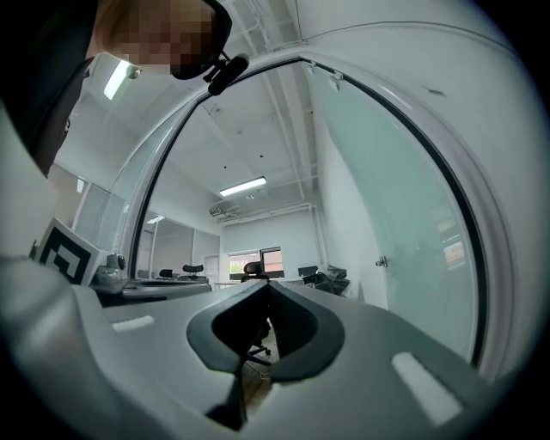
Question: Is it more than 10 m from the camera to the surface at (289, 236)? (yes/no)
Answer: No.

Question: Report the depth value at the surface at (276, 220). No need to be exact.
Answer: 4.8 m.

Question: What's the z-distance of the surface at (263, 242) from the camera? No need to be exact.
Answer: 4.6 m.

